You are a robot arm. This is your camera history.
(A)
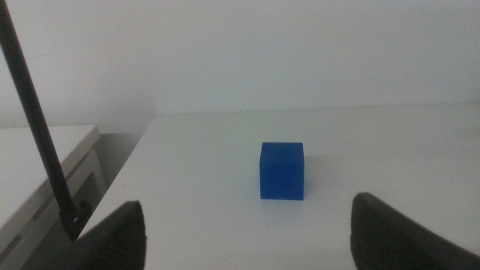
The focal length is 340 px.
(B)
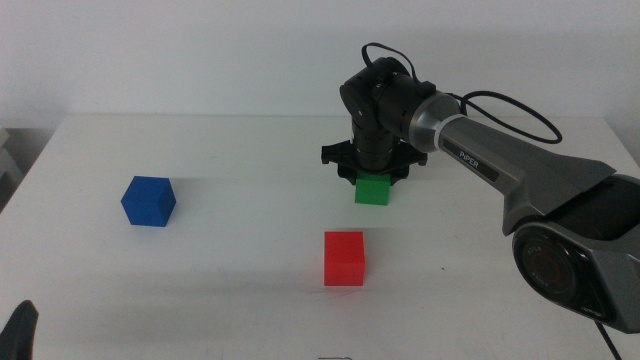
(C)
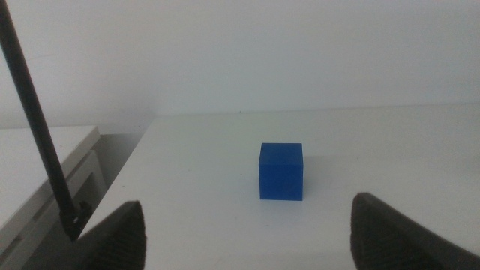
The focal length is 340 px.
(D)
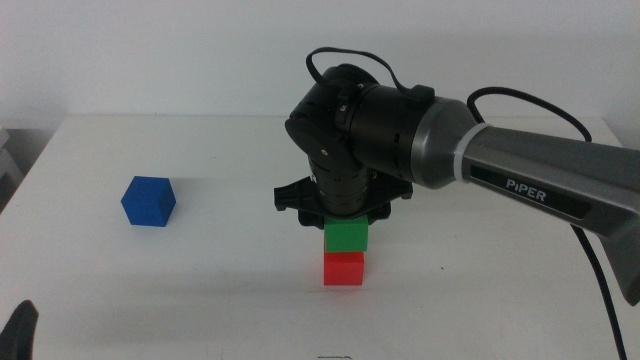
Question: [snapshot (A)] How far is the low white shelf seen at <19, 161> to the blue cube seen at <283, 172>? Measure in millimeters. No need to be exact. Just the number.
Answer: 414

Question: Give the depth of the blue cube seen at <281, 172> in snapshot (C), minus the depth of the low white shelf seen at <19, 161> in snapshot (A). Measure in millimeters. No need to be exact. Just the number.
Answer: -139

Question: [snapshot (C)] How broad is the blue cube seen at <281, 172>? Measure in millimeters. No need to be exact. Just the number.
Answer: 49

